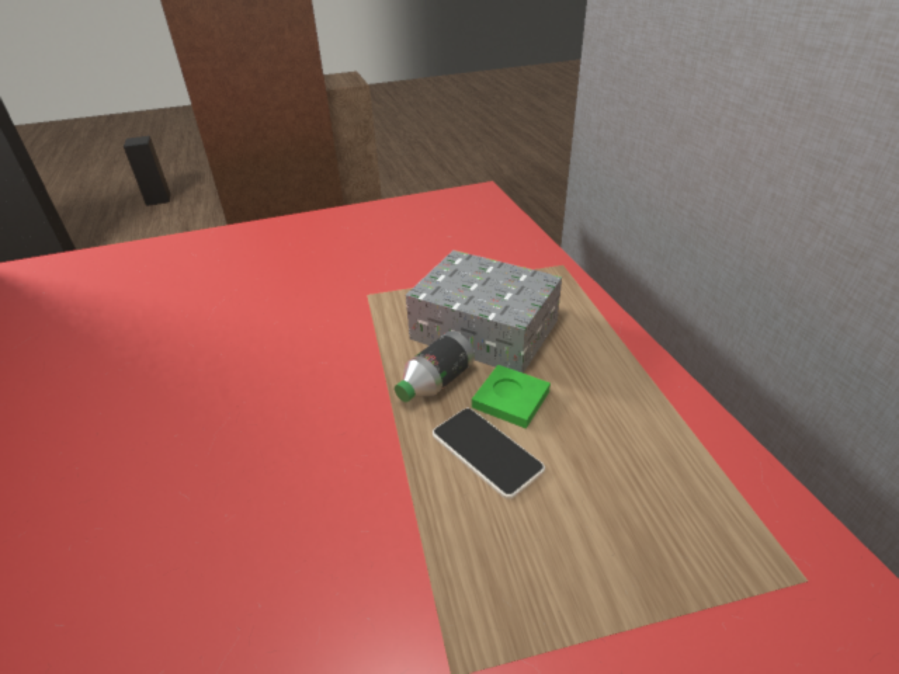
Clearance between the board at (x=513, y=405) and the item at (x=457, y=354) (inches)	1.3
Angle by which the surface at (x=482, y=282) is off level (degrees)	0
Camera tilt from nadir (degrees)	52
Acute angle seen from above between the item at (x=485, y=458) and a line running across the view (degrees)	48
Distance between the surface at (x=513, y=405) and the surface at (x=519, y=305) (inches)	6.3
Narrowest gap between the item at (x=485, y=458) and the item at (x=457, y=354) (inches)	1.7
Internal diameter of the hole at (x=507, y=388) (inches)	1.7
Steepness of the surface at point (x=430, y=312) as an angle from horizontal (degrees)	90
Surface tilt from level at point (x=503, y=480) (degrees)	1
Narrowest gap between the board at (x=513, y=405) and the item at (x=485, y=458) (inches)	0.3
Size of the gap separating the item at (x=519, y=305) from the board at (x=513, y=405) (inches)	0.4
